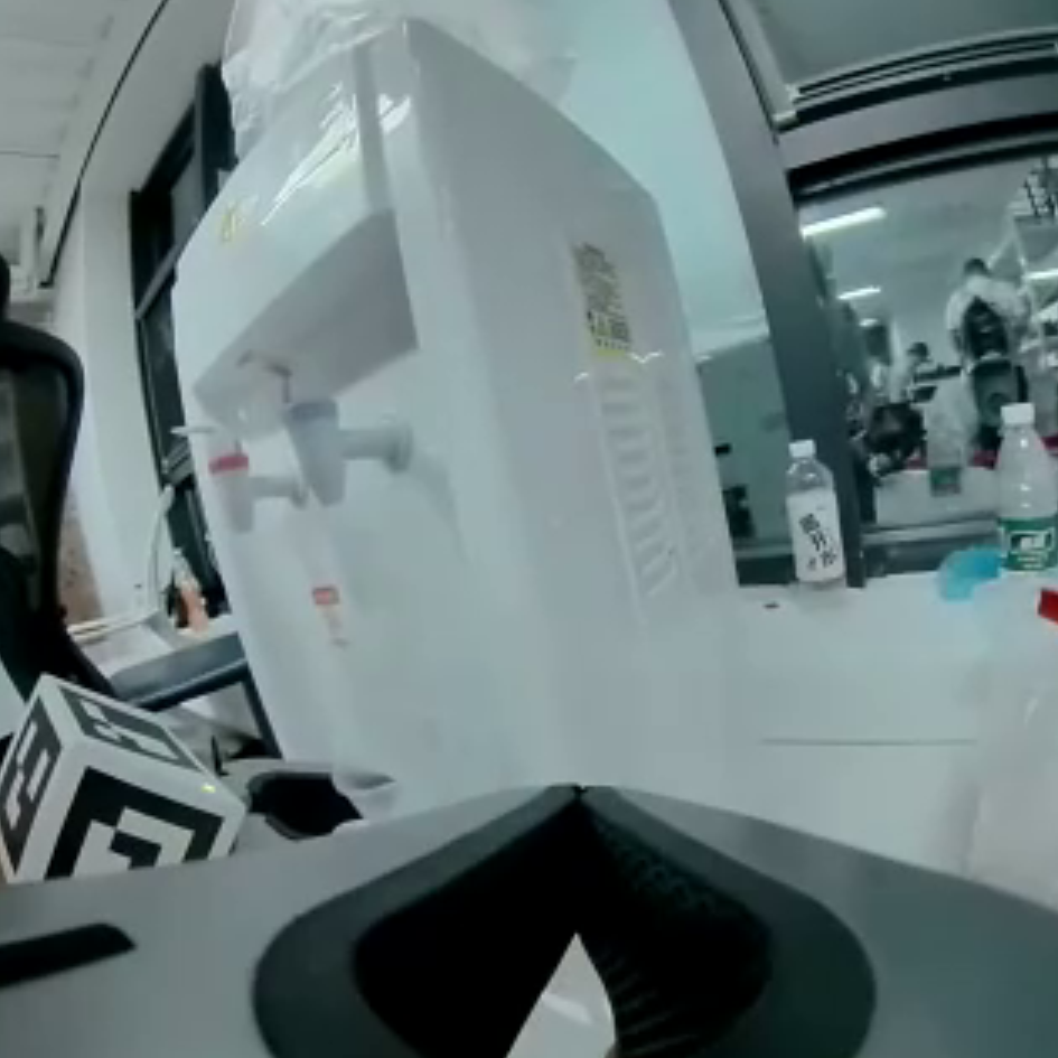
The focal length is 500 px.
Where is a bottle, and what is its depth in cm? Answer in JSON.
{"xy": [811, 495], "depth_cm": 59.3}
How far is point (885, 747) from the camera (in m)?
0.454
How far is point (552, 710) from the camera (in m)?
0.205
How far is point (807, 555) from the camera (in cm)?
60.6
